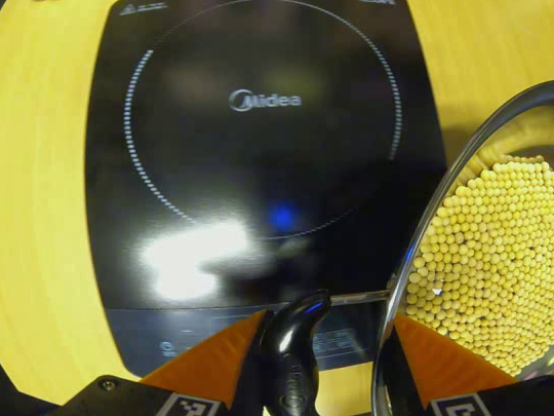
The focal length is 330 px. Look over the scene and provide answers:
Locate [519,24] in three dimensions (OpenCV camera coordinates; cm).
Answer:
(19.8, -17.3, 17.6)

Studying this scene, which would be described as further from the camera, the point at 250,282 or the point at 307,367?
the point at 250,282

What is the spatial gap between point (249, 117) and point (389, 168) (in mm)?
79

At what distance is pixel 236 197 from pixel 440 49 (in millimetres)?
166

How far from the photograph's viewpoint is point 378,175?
16.2 centimetres

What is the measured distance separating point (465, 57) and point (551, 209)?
0.434 ft

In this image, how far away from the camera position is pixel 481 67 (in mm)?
173

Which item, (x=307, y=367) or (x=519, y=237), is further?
(x=519, y=237)

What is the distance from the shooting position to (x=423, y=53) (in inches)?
6.54

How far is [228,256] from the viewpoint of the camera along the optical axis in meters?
0.16

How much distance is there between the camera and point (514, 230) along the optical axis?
16.1cm

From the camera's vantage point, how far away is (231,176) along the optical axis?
0.16m

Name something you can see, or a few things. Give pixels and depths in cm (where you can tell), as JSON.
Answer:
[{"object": "pot", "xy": [542, 236], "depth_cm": 16.1}, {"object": "induction cooktop", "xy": [260, 143], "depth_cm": 16.1}, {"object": "counter", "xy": [17, 143]}]

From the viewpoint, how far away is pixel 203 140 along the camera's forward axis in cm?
16.1

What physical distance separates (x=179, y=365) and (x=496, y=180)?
7.53 inches

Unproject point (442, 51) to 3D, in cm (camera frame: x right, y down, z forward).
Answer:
(10.5, -11.5, 17.1)

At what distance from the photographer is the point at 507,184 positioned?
16.0 cm

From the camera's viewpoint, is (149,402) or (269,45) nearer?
(149,402)
